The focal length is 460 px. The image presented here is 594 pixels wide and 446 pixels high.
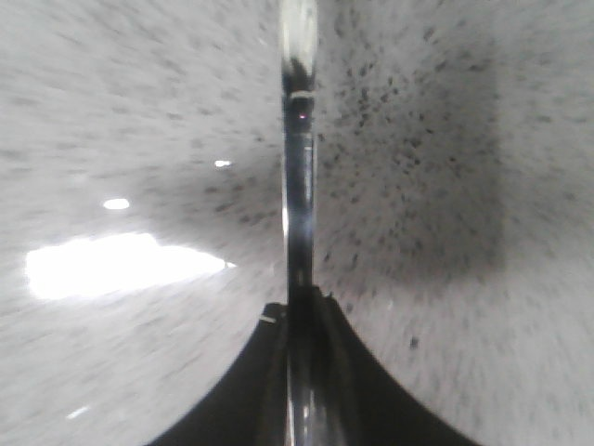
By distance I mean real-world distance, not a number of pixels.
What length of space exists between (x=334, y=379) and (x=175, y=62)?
10.4cm

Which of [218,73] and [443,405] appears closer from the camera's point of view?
[218,73]

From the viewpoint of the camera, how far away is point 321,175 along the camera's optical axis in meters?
0.147

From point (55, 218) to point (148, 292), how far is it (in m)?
0.038

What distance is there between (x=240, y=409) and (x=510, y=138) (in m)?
0.121

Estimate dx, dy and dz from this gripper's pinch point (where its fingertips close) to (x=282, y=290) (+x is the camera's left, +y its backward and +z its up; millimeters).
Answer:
(7, -41, 5)

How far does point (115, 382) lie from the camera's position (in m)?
0.164

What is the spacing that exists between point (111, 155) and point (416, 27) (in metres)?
0.101

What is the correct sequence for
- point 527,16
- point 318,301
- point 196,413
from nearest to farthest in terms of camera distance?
point 196,413
point 318,301
point 527,16

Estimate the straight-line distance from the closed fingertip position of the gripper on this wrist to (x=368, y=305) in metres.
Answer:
0.048

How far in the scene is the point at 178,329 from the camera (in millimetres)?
160

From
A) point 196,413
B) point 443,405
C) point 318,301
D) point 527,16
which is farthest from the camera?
point 443,405

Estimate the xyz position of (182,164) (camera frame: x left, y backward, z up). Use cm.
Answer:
(3.6, -14.6, 1.5)

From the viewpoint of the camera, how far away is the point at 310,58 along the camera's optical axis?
13.3 cm

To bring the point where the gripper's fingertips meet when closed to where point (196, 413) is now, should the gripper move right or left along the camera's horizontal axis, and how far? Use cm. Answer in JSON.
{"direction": "left", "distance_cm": 1.8}

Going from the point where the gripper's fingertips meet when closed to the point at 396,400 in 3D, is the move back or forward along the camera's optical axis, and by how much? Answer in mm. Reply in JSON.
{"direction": "back", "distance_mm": 45}

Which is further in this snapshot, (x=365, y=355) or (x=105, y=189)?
(x=105, y=189)

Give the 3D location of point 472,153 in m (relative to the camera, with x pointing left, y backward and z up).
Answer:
(-0.057, -0.147, 0.019)

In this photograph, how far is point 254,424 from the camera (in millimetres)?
66

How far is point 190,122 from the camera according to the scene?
143 mm

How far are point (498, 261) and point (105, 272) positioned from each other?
0.133 meters

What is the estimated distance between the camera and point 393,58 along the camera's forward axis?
13.9 cm

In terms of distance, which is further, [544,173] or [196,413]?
[544,173]

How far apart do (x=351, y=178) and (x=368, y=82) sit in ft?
0.100

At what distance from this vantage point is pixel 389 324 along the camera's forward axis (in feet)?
0.529

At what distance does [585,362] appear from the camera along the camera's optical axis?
166mm

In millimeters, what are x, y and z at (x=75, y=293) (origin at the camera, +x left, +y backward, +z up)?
(74, -155, -27)
